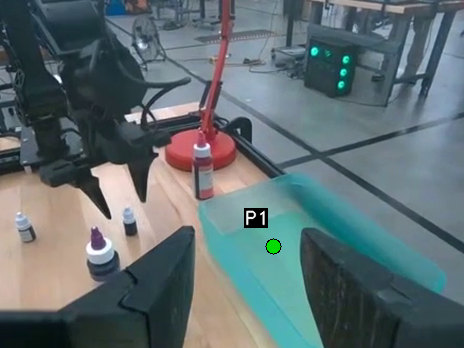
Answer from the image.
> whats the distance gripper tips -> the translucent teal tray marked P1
around 40 cm
